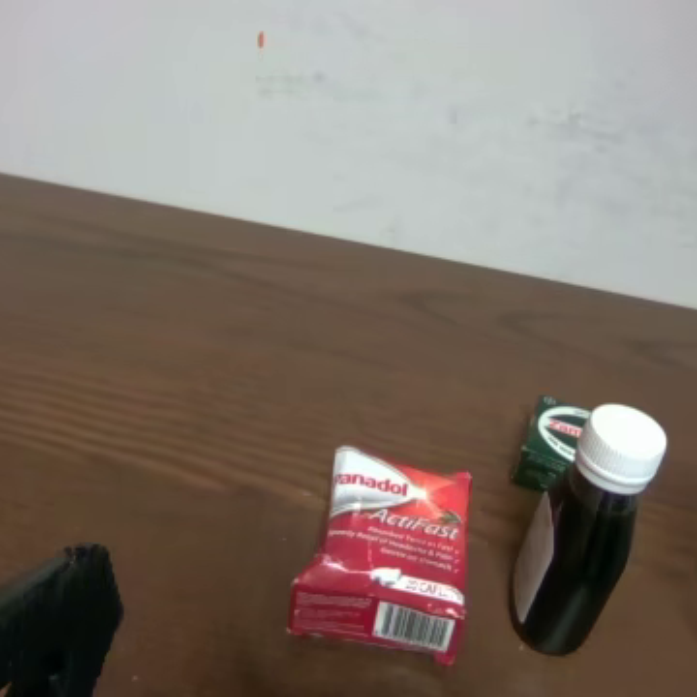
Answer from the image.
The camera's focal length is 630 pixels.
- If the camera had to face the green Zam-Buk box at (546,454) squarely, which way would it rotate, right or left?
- Right.
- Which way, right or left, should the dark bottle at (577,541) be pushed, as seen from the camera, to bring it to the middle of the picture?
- Left.
